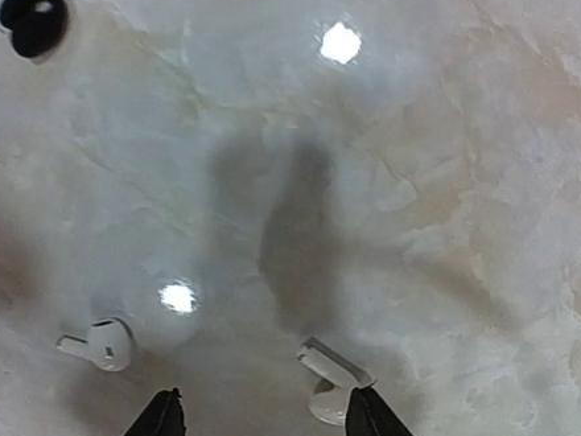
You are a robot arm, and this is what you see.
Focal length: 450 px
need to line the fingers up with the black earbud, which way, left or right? That's left.
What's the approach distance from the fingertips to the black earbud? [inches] 3.1 in ahead.
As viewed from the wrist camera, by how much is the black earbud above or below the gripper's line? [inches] About 3.3 in up.
